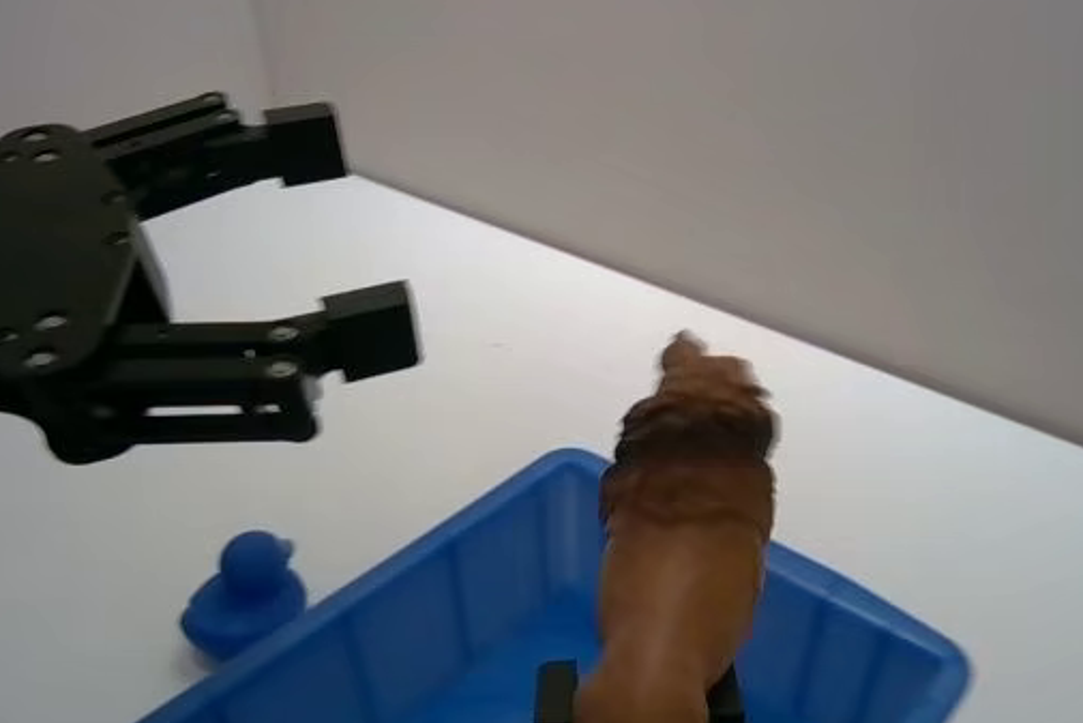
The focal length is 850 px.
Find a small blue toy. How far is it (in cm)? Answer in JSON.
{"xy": [256, 595], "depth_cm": 34.3}
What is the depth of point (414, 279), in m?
0.62
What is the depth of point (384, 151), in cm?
77.6
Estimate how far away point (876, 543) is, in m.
0.41
